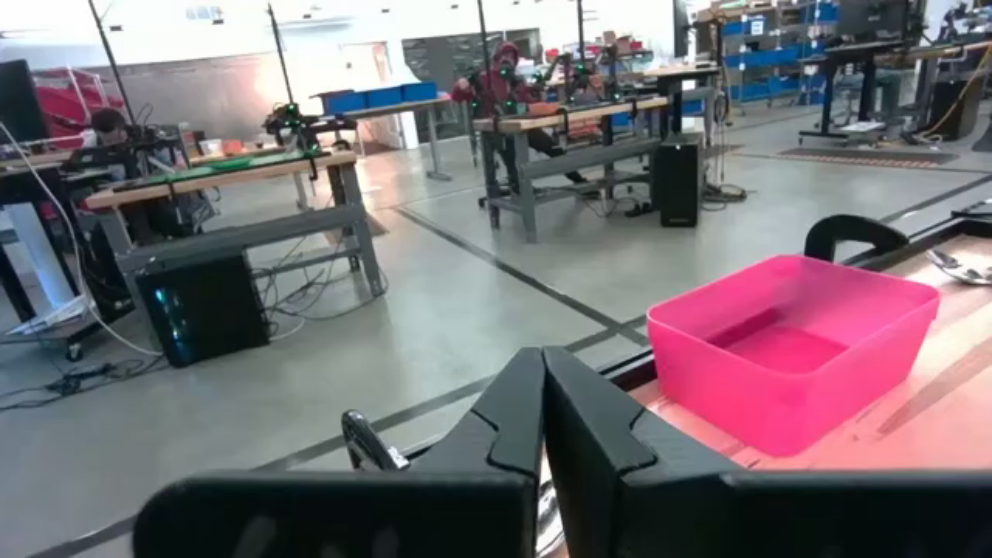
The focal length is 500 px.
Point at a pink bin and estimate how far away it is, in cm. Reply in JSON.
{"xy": [783, 343], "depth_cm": 43.7}
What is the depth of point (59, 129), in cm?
310.8
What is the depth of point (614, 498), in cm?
6.2
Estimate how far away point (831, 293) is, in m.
0.425
